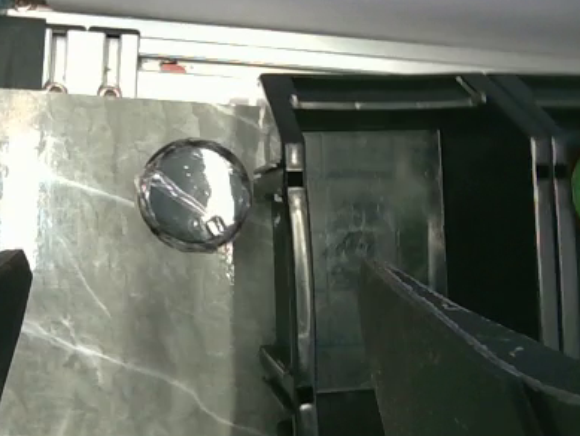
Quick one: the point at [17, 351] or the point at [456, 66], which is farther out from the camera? The point at [456, 66].
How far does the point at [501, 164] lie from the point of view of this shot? 289 mm.
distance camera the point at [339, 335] 327 mm.
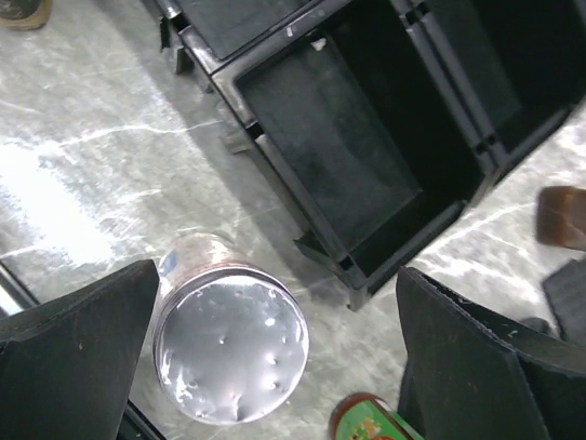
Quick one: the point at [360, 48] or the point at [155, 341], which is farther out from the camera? The point at [360, 48].
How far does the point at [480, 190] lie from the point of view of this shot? 287 mm.
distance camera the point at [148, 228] 284 mm.
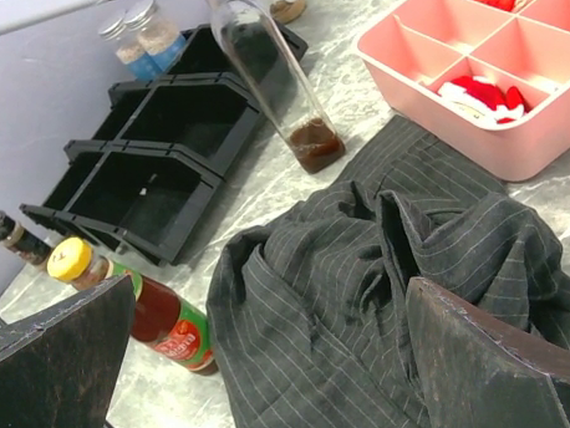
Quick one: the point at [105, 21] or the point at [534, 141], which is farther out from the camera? The point at [105, 21].
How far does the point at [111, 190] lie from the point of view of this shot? 670 mm.
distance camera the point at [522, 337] 94 mm.
